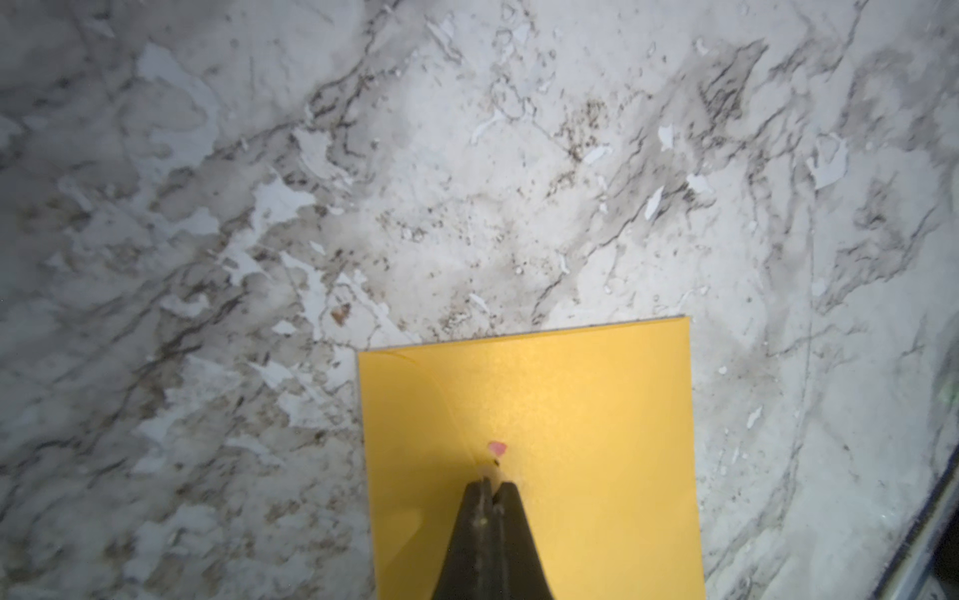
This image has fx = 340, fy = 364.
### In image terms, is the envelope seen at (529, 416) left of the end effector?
No

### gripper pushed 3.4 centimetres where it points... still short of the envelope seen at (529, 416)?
No

